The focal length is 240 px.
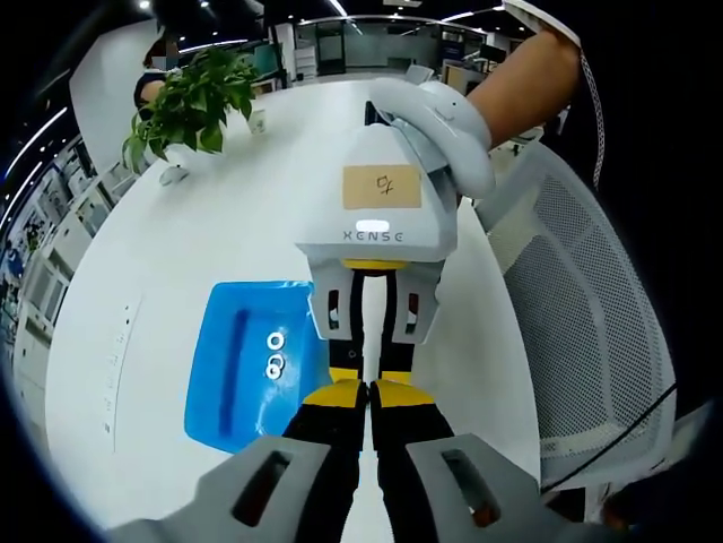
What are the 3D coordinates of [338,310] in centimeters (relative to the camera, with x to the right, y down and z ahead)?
(-1.7, 2.4, 14.8)

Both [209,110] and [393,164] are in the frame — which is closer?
[393,164]

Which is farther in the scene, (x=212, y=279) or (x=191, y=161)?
(x=191, y=161)

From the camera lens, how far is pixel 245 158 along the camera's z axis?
512 mm

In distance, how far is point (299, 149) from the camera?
51.0cm

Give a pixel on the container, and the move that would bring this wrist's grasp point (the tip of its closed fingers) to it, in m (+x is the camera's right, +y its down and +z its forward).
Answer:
(220,386), offset (-0.157, 0.062, 0.081)

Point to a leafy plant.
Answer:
[192,101]

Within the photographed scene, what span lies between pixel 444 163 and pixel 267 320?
245 millimetres

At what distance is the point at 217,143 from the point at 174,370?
0.468 metres

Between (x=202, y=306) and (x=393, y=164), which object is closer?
(x=393, y=164)

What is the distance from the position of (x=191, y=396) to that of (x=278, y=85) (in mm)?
1991

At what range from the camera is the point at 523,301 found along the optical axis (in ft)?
0.977

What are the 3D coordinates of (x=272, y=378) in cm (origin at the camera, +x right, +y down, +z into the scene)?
(-9.4, 10.7, 21.1)

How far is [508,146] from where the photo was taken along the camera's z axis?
2.031 meters

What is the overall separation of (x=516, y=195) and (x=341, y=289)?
0.318m

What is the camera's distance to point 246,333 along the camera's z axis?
9.57 inches

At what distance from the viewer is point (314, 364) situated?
207mm

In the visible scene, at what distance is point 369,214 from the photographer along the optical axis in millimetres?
72

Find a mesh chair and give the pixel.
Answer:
(588, 304)

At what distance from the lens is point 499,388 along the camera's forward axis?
0.200 metres
